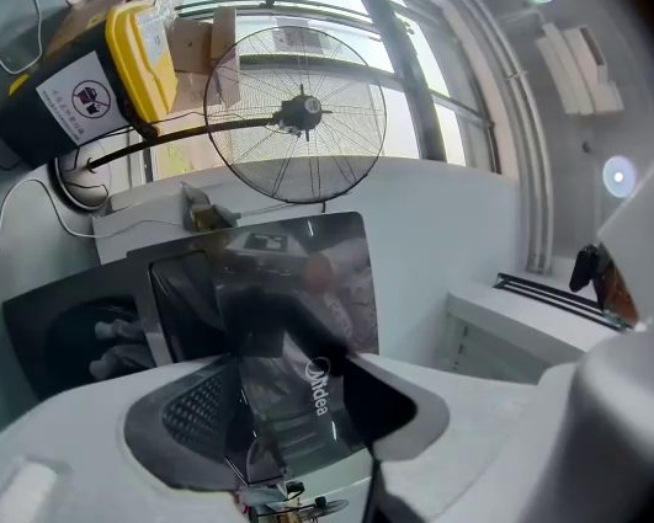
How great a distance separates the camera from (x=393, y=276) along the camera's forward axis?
4.441 ft

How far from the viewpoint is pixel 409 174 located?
1.277m

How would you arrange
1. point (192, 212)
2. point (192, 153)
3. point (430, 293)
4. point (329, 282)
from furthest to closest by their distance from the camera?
point (430, 293)
point (192, 153)
point (192, 212)
point (329, 282)

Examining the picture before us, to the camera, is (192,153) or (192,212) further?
(192,153)

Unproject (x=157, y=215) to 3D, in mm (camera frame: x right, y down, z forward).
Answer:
(-699, -197, 572)

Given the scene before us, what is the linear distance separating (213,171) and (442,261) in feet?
6.016

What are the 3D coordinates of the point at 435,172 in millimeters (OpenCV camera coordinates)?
(911, -723, 1384)

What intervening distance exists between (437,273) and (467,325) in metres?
0.847

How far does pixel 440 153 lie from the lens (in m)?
1.763

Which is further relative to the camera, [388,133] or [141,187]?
[388,133]

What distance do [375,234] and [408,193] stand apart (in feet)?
1.394

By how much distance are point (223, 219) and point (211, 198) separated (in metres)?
0.184

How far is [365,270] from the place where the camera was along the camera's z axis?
0.121 m

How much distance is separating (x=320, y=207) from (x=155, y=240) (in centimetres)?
85.5

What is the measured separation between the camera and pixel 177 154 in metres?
1.028

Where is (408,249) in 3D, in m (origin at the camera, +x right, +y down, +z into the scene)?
(0.611, -0.092, 1.369)

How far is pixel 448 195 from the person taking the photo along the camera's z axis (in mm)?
1481

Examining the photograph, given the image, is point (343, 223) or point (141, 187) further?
point (141, 187)

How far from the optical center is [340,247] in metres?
0.115

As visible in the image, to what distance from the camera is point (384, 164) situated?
1.185 m

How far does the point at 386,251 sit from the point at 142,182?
1750 mm

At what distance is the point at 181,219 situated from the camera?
613 millimetres

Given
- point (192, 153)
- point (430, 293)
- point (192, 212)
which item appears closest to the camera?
point (192, 212)
